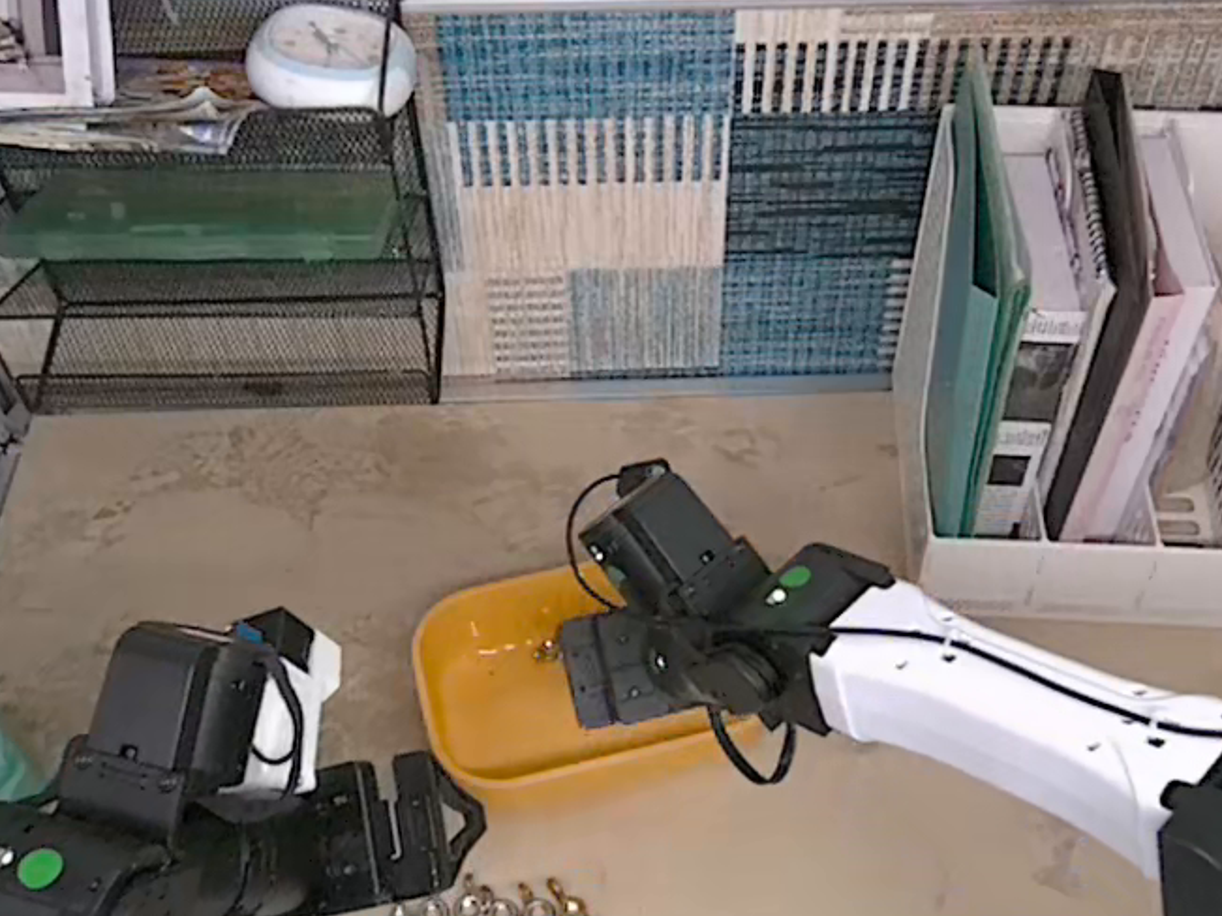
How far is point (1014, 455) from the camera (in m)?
1.019
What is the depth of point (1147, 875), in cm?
52.1
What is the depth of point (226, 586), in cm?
111.0
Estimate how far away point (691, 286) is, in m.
1.199
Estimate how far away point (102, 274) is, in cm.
116.4
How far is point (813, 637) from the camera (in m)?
0.649
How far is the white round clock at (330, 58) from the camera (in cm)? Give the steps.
True span: about 10.5 cm
Edges: (246, 58), (415, 58)
Apparent span = 415 - 246 = 169 px
Focal length: about 1420 px
Distance = focal length * true span / apparent span = 1420 * 10.5 / 169 = 88.2 cm
